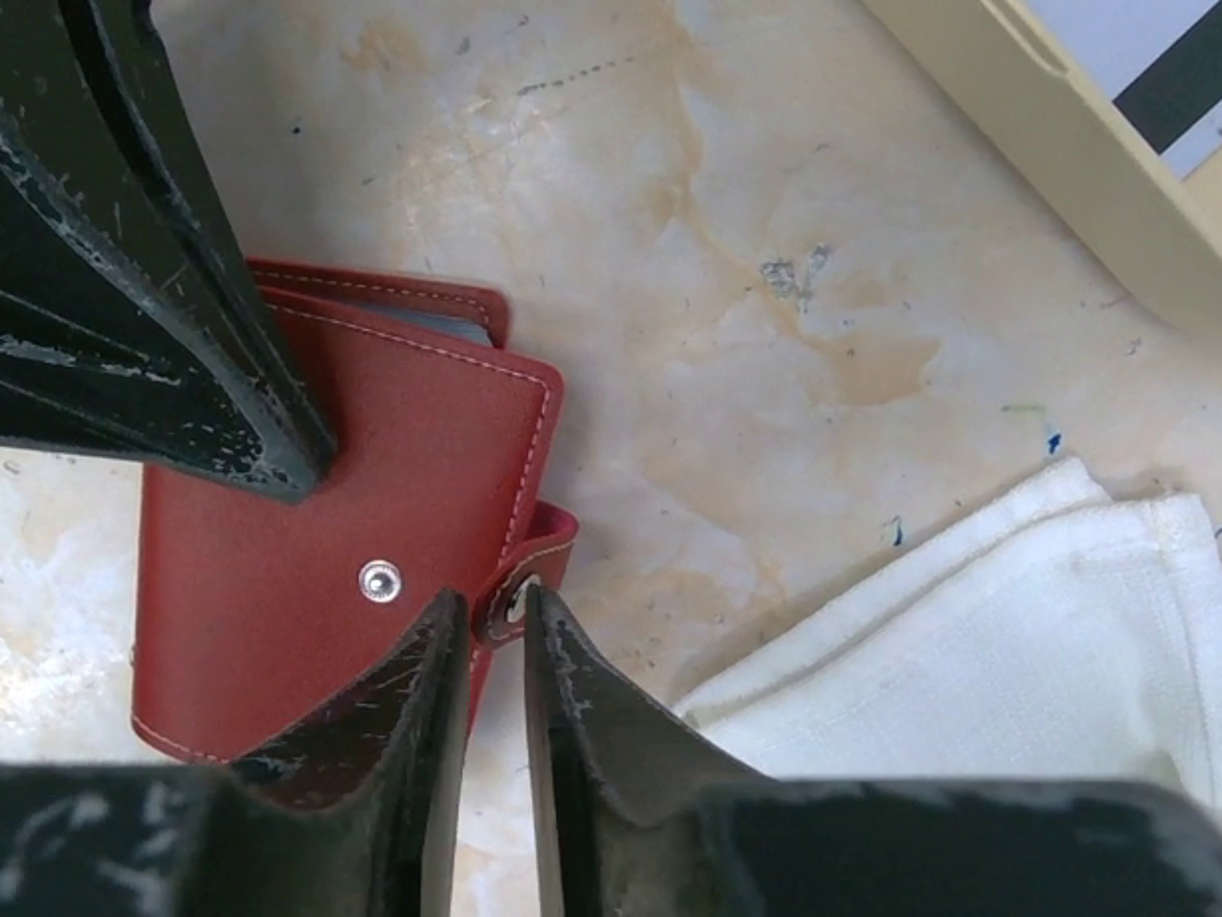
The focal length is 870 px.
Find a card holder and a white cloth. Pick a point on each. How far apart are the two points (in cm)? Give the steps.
Card holder: at (286, 589), depth ≈ 17.6 cm
White cloth: at (1037, 652), depth ≈ 17.6 cm
Difference across the image ≈ 15.5 cm
Depth difference = 17.6 - 17.6 = 0.0 cm
Total distance = √(difference across the image² + depth difference²) = √(15.5² + 0.0²) = 15.5 cm
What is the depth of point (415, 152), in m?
0.165
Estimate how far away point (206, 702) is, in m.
0.184
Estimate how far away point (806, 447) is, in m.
0.174
